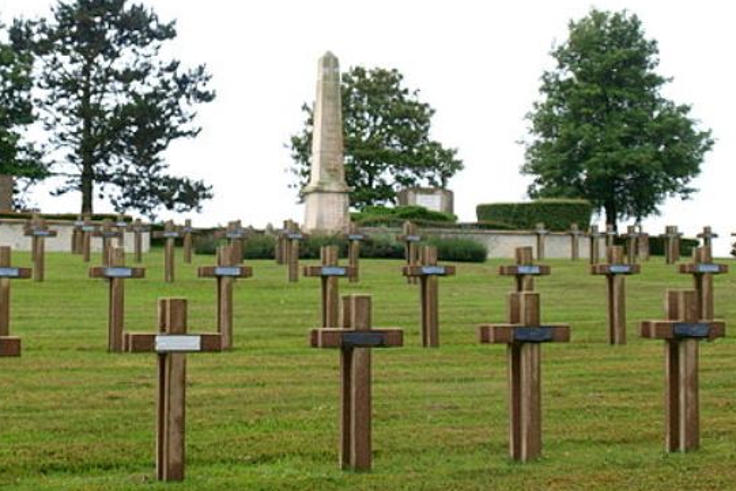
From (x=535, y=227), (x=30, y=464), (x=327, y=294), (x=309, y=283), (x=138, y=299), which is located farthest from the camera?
(x=535, y=227)

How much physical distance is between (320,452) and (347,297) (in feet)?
3.96

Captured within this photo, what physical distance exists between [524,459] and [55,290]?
12889 mm

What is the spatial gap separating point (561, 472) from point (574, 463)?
299mm

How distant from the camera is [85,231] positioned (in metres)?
28.4

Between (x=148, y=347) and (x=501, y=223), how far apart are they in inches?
1336

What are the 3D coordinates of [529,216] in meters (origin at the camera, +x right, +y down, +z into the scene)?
(5.35, -0.95, 41.99)

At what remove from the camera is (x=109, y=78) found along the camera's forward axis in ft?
176

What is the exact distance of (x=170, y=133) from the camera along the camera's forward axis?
53.1 meters

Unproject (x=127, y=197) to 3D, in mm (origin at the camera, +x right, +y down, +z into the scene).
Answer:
(-10242, -2022, 53087)

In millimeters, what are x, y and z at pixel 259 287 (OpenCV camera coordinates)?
(-1758, 680, 20278)

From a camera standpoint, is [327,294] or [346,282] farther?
[346,282]

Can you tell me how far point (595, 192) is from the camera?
54660mm

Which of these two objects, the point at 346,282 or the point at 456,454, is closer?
the point at 456,454

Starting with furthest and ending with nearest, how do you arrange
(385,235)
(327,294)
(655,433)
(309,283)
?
(385,235)
(309,283)
(327,294)
(655,433)

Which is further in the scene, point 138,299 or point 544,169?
point 544,169

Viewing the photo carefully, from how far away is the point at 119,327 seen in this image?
12514 mm

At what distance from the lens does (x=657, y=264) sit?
103ft

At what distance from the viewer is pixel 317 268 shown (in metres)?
13.7

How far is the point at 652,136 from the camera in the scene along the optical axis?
54462 millimetres

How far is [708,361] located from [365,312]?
638 cm

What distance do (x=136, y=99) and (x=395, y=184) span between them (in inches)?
473

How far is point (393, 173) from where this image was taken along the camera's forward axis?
2219 inches
